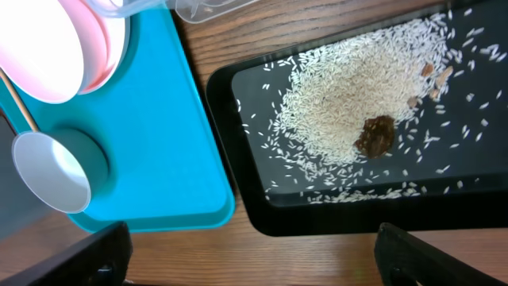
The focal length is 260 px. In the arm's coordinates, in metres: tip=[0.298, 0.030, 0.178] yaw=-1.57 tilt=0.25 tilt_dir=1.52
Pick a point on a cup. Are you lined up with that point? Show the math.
Cup: pixel (60, 163)
Spot straight below the gripper: (298, 105)
Gap right in the image ≈ -0.336 m
Gap up in the image ≈ -0.110 m
Image right, in the arm's axes = (cos(yaw), sin(yaw)) = (cos(-1.57), sin(-1.57)) = (0.001, -1.000)
Image up, in the arm's axes = (-sin(yaw), cos(yaw)) = (1.000, 0.001)
Move = gap right · image right + gap up · image up = -0.336 · (0.001, -1.000) + (-0.110) · (1.000, 0.001) = (-0.110, 0.336) m
Target = tip + move = (0.298, 0.030) + (-0.110, 0.336) = (0.188, 0.366) m
Length of the move = √((-0.110)² + 0.336²) = 0.354 m
Lined up (within 0.02 m)? 0.354 ≥ 0.02, so no
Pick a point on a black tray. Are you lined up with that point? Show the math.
Black tray: pixel (470, 209)
Spot straight below the gripper: (298, 105)
Gap right in the image ≈ 0.167 m
Gap up in the image ≈ -0.083 m
Image right, in the arm's axes = (cos(yaw), sin(yaw)) = (cos(-1.57), sin(-1.57)) = (0.001, -1.000)
Image up, in the arm's axes = (-sin(yaw), cos(yaw)) = (1.000, 0.001)
Move = gap right · image right + gap up · image up = 0.167 · (0.001, -1.000) + (-0.083) · (1.000, 0.001) = (-0.083, -0.167) m
Target = tip + move = (0.298, 0.030) + (-0.083, -0.167) = (0.215, -0.137) m
Length of the move = √((-0.083)² + (-0.167)²) = 0.186 m
Lined up (within 0.02 m)? 0.186 ≥ 0.02, so no
